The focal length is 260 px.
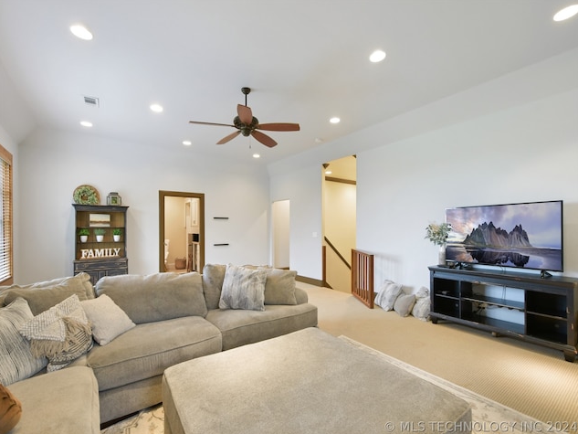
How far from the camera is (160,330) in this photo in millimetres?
2216

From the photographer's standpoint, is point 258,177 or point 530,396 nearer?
point 530,396

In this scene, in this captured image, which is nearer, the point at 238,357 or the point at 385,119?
the point at 238,357

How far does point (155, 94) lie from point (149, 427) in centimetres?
361

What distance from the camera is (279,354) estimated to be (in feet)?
5.92

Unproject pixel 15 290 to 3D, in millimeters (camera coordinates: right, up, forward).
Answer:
(-2062, -550, 1988)

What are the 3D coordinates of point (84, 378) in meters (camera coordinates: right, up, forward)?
(-1.22, -0.96, 1.57)

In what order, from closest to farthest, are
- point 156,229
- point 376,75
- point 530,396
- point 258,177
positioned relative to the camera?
point 530,396 < point 376,75 < point 156,229 < point 258,177

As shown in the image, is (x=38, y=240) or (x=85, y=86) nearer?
(x=85, y=86)

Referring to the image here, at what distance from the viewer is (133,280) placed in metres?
2.60

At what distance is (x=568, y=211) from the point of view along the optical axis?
2.97 meters

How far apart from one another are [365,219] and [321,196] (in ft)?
4.08

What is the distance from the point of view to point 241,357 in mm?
1771

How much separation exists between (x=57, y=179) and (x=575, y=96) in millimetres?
7834

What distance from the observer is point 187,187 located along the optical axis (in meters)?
6.44

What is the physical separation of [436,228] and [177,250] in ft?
26.6

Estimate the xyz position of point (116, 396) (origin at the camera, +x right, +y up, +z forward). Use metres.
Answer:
(-1.19, -1.24, 1.82)

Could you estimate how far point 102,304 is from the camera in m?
2.17

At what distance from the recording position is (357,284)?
17.1 ft

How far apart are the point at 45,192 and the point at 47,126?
1.18 m

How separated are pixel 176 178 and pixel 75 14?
14.0 feet

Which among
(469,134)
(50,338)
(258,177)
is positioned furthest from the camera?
(258,177)

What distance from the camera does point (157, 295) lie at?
254 cm
